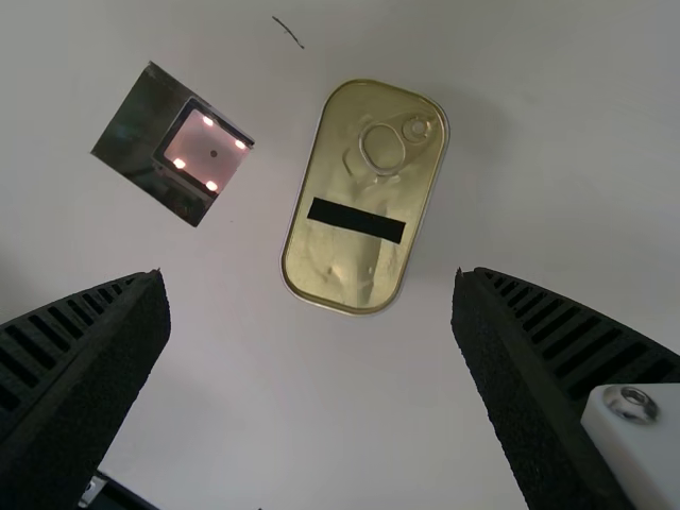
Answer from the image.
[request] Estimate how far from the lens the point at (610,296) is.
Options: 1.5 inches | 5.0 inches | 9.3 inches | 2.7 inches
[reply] 9.3 inches
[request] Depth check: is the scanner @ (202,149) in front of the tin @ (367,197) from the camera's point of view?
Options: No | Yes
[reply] No
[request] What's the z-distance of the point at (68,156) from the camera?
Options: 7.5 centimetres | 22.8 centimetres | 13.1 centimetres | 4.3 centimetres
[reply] 22.8 centimetres
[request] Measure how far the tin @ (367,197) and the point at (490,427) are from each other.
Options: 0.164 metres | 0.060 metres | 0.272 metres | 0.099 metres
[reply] 0.164 metres
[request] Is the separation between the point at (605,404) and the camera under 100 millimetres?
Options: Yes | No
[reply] Yes
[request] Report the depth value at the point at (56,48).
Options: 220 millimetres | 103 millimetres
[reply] 220 millimetres
